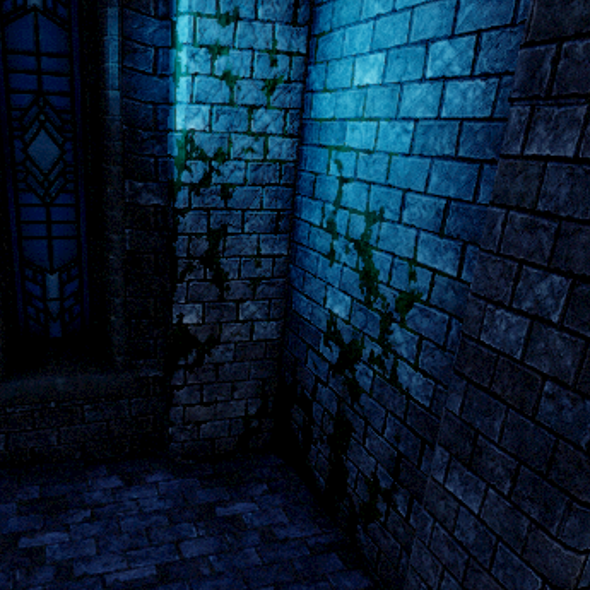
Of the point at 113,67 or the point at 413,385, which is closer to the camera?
the point at 413,385

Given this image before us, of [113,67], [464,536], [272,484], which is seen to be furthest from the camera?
[272,484]

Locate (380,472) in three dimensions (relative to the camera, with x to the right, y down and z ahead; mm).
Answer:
(548, 1201, 3703)

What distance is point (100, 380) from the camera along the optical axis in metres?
4.38

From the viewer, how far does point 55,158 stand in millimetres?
4224

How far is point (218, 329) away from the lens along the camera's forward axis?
179 inches

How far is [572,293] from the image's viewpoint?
210 centimetres

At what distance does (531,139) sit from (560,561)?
1.57 meters

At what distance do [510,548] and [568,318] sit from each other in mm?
983

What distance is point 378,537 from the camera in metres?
3.73

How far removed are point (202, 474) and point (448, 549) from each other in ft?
8.40

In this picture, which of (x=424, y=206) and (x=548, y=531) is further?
(x=424, y=206)

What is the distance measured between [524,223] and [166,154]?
2.84 metres

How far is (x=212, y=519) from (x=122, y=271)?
2.09 meters

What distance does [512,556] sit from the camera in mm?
2332

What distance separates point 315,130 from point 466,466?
280 cm

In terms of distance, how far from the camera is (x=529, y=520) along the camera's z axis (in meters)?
2.26

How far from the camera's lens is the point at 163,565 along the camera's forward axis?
3.59 m

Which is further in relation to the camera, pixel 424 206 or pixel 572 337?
pixel 424 206

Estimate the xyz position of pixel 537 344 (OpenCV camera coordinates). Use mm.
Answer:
(889, 200, 2223)

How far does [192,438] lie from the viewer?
475 cm

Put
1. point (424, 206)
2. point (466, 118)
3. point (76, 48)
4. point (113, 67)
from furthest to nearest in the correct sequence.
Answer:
point (76, 48), point (113, 67), point (424, 206), point (466, 118)

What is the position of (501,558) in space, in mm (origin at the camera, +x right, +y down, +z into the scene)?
(850, 1116, 2379)
